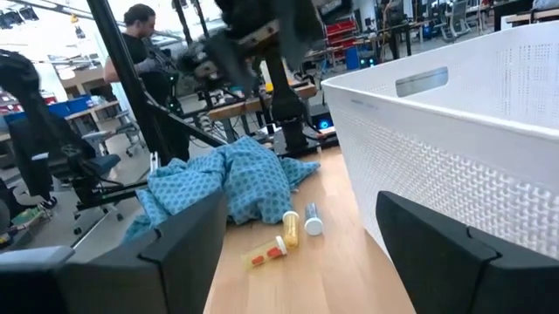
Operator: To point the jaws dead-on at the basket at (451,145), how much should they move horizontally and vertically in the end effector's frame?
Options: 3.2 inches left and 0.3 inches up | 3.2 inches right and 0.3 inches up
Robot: 3.2 inches right and 0.3 inches up
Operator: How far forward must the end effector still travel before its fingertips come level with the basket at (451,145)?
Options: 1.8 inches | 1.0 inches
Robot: 1.8 inches
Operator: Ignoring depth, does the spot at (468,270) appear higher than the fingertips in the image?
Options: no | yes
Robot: no
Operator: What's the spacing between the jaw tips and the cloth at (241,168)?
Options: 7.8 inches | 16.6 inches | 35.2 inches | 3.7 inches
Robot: 16.6 inches
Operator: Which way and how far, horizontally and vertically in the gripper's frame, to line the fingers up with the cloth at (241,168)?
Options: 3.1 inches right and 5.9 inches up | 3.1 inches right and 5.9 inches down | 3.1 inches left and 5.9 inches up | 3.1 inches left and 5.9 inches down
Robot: 3.1 inches left and 5.9 inches down
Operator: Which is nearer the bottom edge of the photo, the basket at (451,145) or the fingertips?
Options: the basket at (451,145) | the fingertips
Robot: the fingertips
